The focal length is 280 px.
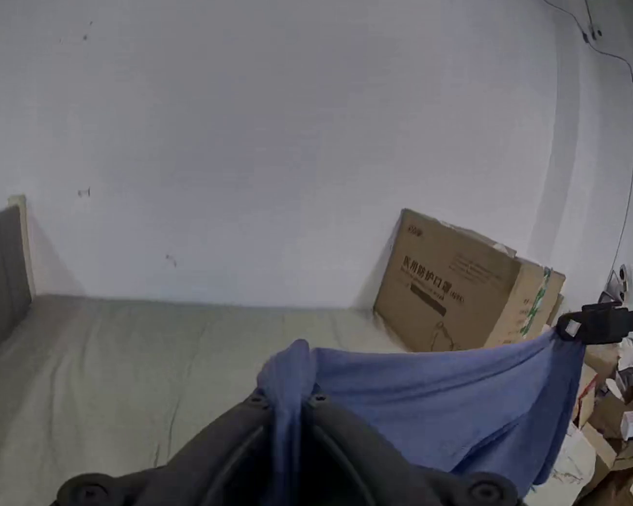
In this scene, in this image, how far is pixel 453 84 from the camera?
3.412 ft

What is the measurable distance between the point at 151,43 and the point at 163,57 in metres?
0.074

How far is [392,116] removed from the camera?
1009 mm

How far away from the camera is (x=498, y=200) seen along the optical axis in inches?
53.97

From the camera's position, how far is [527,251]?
1.643 metres

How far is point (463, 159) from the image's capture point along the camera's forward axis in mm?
1201

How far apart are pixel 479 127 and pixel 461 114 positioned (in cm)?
15.1

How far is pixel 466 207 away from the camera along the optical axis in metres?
1.312

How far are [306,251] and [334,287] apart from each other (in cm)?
22.9

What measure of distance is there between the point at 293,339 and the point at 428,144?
3.237 feet

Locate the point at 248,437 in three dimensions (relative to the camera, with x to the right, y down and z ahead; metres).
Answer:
(-0.019, 0.055, 0.068)

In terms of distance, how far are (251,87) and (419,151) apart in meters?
0.731

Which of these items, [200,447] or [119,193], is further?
[119,193]

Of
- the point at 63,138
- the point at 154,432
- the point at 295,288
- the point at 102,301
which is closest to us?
the point at 154,432

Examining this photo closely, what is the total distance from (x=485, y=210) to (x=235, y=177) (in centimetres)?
130.5

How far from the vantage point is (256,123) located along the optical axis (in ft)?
2.780

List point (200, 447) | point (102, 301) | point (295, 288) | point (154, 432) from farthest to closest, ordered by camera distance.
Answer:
point (295, 288) → point (102, 301) → point (154, 432) → point (200, 447)

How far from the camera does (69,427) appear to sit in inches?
13.31

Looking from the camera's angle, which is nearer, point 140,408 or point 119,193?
point 140,408

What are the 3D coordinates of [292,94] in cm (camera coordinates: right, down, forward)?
(-6.9, -54.6, 85.2)

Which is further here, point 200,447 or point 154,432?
point 154,432

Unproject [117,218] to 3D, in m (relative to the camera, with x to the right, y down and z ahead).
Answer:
(-0.669, -0.131, 0.770)

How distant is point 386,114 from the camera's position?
99.8cm
